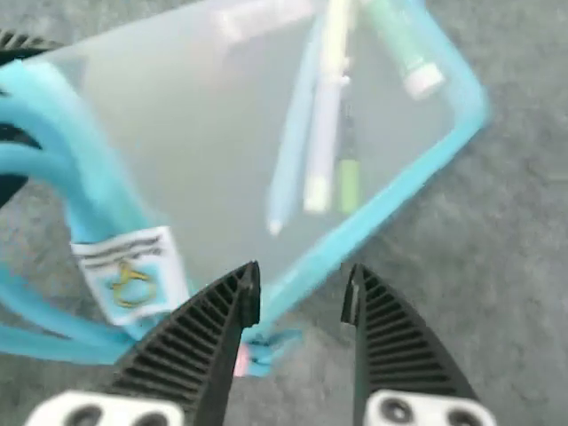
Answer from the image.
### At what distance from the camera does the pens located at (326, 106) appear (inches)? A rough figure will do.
10 in

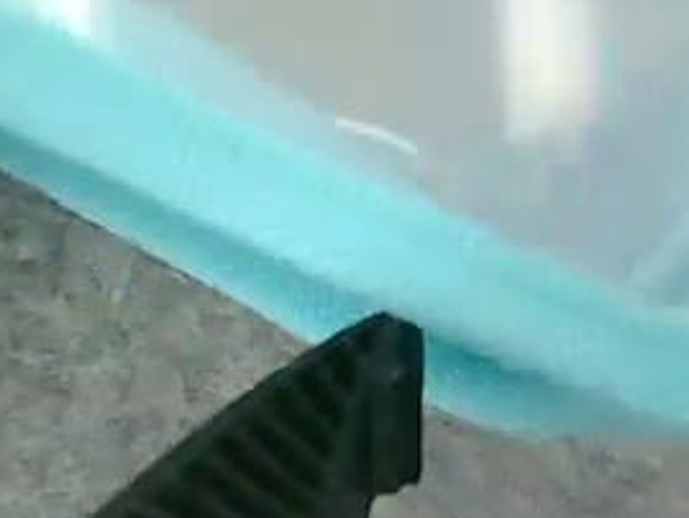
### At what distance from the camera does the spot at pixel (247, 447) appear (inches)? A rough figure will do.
4 in

